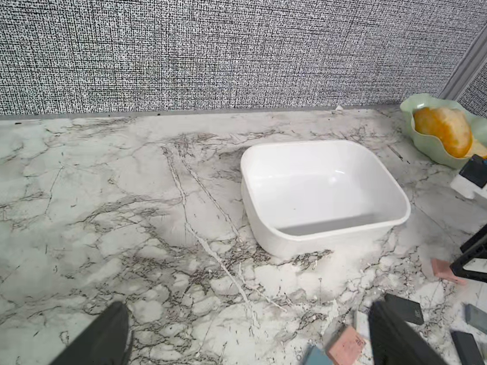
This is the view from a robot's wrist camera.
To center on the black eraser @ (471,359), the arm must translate right.
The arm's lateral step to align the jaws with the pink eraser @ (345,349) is eleven centimetres to the right.
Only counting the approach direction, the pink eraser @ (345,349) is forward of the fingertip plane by thirteen centimetres.
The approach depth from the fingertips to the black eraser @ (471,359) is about fourteen centimetres.
